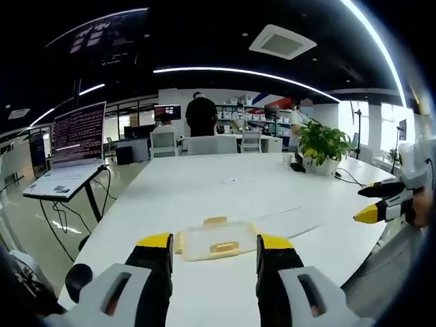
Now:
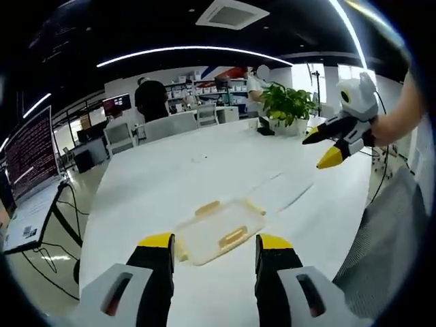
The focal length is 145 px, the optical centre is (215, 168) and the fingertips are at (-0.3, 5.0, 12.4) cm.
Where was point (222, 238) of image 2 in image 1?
[214, 245]
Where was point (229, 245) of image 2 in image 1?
[219, 253]
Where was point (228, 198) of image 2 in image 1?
[236, 219]
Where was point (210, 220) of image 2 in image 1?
[213, 231]
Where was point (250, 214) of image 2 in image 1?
[249, 234]
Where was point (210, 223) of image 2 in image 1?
[212, 233]
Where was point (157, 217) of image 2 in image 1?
[171, 218]
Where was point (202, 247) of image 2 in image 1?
[197, 249]
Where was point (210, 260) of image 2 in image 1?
[200, 260]
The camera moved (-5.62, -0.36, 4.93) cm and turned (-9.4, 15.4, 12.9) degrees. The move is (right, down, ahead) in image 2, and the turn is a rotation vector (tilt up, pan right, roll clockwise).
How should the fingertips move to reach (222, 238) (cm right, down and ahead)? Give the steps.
Match in image 1: (214, 245)
Lens distortion: small
Without the rotation = (214, 245) rotated by (9.4, -15.4, -12.9) degrees = (190, 221)
Shift in x = 190 - 222 = -32 px
Pixels from centre = 190 - 215 = -25 px
Depth = (focal length × move right - pixels from centre × move ahead) / shift = (145 × (-5.62) - (-25) × 4.93) / (-32) = (-814.9 - (-123.25)) / (-32) = -691.65 / (-32) = 21.6 cm
Right of the camera ≈ 1.1 cm
Down from the camera ≈ 11.5 cm
Offset = (right, down, depth) - fingertips = (1.1, 11.5, 21.6) - (-0.3, 5.0, 12.4) = (1.4, 6.5, 9.2) cm
Is that point where the fingertips would close? no
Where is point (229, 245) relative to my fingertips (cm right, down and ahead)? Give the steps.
Match in image 1: (219, 253)
Lens distortion: large, but it has little effect on this depth
Without the rotation = (219, 253) rotated by (9.4, -15.4, -12.9) degrees = (196, 226)
Shift in x = 196 - 229 = -33 px
Pixels from centre = 196 - 215 = -19 px
Depth = (focal length × move right - pixels from centre × move ahead) / shift = (145 × (-5.62) - (-19) × 4.93) / (-33) = (-814.9 - (-93.67)) / (-33) = -721.23 / (-33) = 21.9 cm
Right of the camera ≈ 2.4 cm
Down from the camera ≈ 13.1 cm
Offset = (right, down, depth) - fingertips = (2.4, 13.1, 21.9) - (-0.3, 5.0, 12.4) = (2.7, 8.1, 9.5) cm
Is that point where the fingertips would close? no
